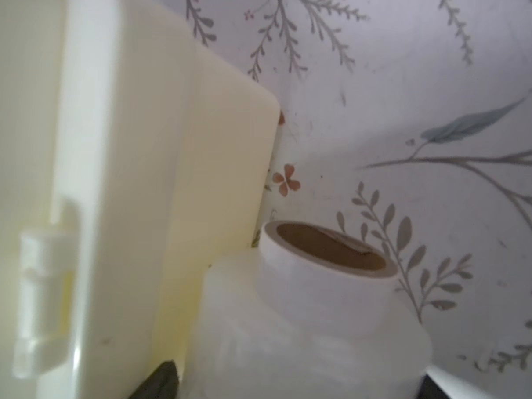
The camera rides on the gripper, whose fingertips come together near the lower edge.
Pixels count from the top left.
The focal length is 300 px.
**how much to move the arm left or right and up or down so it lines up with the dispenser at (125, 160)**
Left 3.5 cm, then up 6.9 cm

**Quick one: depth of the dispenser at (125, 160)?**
~6.3 cm

